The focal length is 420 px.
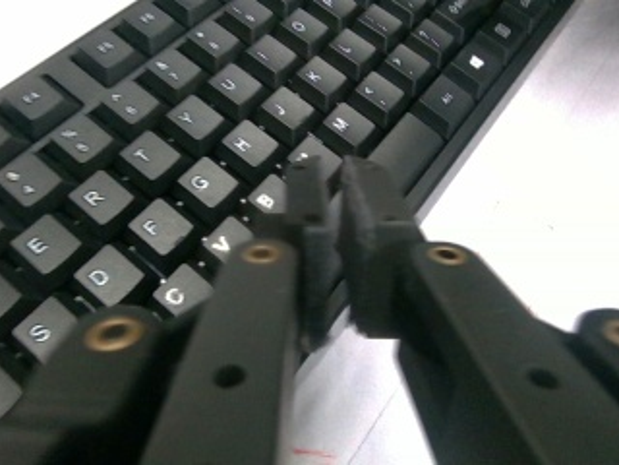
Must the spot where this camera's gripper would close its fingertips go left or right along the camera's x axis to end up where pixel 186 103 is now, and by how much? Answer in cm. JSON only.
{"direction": "left", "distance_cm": 4.2}

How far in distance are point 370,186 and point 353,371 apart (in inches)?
2.48

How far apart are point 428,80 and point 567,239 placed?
0.256ft

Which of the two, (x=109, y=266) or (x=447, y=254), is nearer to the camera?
(x=447, y=254)

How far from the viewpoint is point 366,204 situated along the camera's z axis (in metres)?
0.085

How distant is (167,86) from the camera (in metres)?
0.136

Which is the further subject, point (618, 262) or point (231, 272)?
point (618, 262)

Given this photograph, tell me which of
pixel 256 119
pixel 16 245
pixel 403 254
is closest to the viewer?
pixel 403 254

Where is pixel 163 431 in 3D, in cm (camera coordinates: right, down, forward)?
(-1.6, 2.1, 4.5)

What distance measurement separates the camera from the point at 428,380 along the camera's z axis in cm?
6.8

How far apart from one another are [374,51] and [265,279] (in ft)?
0.381

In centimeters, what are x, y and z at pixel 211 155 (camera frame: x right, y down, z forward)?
(-3.1, -2.5, 13.5)

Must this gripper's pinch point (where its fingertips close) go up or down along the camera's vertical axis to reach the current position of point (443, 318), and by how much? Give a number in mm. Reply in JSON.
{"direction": "down", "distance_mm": 17}

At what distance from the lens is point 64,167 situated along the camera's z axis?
125 millimetres

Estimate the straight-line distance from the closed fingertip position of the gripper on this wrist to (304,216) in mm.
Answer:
24

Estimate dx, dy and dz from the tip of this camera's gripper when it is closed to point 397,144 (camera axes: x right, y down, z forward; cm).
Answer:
(2.6, -2.5, 3.2)

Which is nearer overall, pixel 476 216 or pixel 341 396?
pixel 341 396

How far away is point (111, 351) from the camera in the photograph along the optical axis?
0.056 meters

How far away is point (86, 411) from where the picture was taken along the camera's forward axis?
0.155 feet

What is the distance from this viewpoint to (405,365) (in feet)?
0.254

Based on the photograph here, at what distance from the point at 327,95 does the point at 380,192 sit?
0.211 feet

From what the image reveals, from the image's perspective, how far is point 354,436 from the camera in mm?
120

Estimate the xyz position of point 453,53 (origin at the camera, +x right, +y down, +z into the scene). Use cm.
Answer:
(5.6, -7.0, 16.5)

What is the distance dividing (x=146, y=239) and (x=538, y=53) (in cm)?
17.6

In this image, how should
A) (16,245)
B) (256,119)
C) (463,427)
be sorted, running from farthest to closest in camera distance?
(256,119)
(16,245)
(463,427)

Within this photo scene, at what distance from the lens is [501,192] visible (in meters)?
0.161

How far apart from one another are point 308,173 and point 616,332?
0.210 ft
